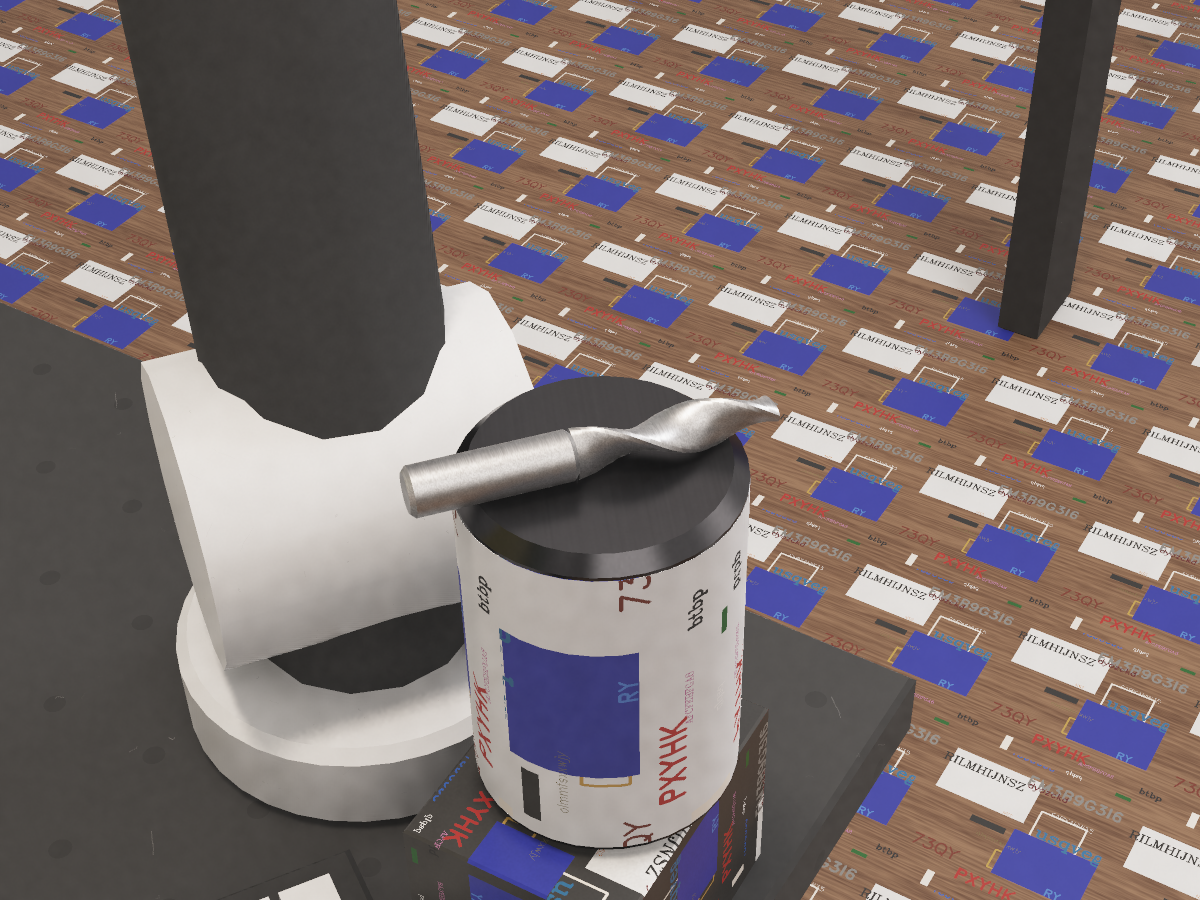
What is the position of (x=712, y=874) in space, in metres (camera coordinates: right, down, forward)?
(0.033, 0.123, 0.565)

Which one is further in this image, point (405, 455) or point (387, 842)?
point (387, 842)

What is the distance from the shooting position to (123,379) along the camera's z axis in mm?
791

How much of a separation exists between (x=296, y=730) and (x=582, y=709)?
0.498 ft

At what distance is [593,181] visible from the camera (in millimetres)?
2211

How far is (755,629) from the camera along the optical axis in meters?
0.68

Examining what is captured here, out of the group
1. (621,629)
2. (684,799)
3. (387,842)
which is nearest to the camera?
(621,629)

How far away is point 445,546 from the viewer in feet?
1.87

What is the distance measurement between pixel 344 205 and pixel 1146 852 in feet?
3.77

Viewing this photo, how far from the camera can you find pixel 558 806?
1.673ft

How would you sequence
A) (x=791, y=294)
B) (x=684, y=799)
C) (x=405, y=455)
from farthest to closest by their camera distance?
1. (x=791, y=294)
2. (x=405, y=455)
3. (x=684, y=799)

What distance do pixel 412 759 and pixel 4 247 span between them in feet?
5.50

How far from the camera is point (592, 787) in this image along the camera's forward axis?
502 millimetres

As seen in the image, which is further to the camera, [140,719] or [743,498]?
[140,719]

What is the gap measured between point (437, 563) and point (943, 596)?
118.9 cm

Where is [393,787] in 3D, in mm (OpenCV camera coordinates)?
(-64, 105, 605)

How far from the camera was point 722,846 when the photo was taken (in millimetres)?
564

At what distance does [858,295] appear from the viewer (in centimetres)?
203.8

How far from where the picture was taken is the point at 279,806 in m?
0.62

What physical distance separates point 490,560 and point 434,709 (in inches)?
6.19

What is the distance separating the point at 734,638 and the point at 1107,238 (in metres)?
1.72

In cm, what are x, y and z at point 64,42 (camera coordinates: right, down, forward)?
(-68.2, -51.9, 247.4)
